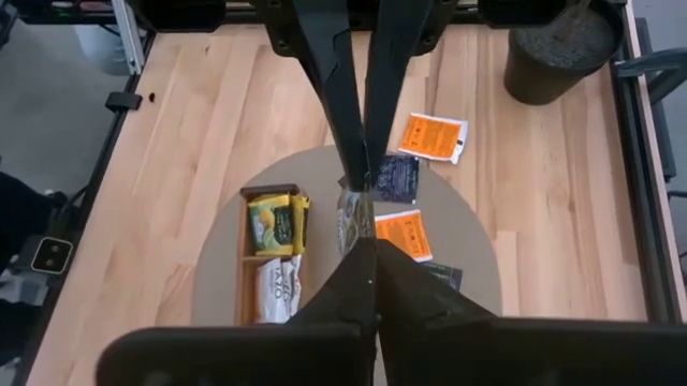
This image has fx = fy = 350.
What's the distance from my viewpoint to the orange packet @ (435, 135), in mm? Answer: 474 mm
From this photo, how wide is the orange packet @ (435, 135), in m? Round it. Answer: 0.08 m
